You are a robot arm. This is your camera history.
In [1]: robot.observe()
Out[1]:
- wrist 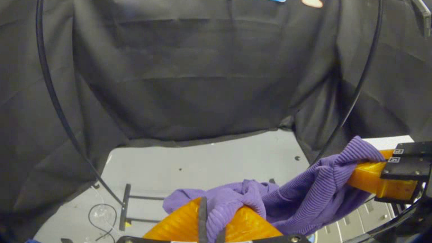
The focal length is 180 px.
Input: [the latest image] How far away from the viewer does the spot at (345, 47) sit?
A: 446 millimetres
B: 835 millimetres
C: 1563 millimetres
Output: B
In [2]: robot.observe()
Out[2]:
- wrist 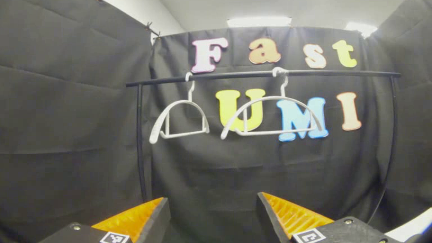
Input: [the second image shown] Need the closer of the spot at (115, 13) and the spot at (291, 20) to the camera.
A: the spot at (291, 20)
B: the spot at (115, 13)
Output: B
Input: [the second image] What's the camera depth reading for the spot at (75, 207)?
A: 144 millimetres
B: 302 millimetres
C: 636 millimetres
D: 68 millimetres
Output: C
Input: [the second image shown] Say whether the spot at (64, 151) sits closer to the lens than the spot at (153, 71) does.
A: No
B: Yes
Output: B
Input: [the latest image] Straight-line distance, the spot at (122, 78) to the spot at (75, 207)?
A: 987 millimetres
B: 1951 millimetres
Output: A
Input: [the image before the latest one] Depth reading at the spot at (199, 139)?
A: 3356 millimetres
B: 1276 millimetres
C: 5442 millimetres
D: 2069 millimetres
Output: B
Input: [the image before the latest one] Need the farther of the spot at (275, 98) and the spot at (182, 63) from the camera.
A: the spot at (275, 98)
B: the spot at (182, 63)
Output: A
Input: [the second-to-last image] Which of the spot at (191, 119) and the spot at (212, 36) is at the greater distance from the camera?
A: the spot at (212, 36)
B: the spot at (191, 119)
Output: B
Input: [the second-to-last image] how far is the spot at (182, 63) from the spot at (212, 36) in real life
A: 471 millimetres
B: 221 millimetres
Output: B
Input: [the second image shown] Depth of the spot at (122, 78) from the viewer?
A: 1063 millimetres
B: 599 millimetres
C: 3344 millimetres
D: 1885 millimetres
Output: A
